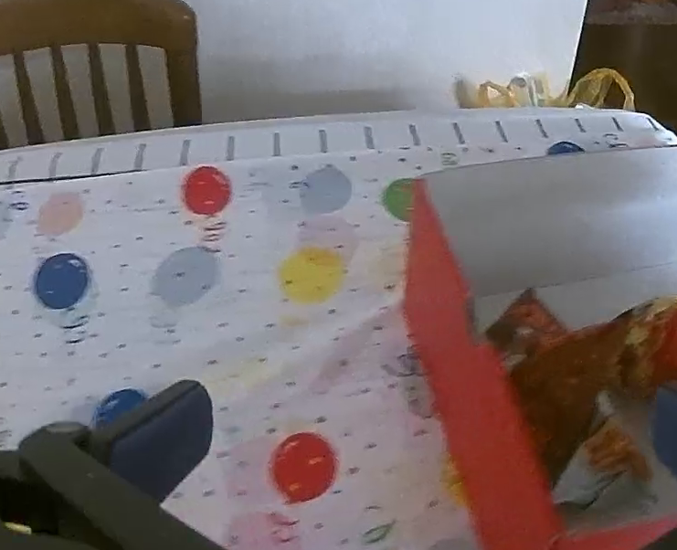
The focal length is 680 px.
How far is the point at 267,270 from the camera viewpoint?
454 mm

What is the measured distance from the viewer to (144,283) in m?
0.448

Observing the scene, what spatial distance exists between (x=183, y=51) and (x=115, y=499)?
74.5cm

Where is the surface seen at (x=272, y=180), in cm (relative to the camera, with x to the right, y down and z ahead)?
(-5.1, -7.1, 51.6)

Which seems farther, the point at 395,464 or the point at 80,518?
the point at 395,464

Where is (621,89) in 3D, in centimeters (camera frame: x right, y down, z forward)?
(55.1, -36.3, 122.0)

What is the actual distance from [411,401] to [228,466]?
109 mm

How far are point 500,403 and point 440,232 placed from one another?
3.69 inches

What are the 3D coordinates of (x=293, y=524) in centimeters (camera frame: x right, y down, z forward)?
(-2.6, 12.7, 33.3)

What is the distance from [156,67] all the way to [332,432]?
593mm

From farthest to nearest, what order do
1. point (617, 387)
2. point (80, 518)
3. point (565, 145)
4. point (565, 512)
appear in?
point (565, 145) > point (617, 387) > point (565, 512) > point (80, 518)

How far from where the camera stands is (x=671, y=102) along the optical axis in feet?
6.455

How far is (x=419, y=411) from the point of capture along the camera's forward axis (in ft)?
1.239

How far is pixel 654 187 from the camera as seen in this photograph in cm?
39.4

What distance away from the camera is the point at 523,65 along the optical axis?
51.14 inches

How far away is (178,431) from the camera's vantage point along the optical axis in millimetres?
128

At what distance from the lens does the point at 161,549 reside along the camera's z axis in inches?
2.74

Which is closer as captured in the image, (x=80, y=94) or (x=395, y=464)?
(x=395, y=464)

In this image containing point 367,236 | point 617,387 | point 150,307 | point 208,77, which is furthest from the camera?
point 208,77

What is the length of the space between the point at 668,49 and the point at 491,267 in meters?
2.279

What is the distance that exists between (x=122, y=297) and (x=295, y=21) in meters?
0.859

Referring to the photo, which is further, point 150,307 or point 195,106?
point 195,106

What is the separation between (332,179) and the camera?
20.33 inches
